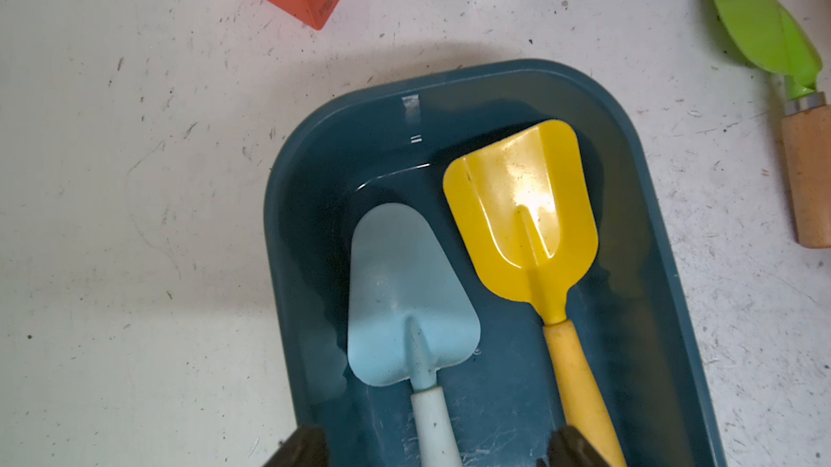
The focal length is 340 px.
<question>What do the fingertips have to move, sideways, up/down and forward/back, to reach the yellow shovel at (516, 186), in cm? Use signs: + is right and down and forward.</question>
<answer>[4.2, -3.3, 11.4]</answer>
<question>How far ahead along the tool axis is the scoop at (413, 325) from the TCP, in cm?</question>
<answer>8.7</answer>
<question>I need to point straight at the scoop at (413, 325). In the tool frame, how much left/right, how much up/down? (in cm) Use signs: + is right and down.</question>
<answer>[-1.3, 3.1]</answer>
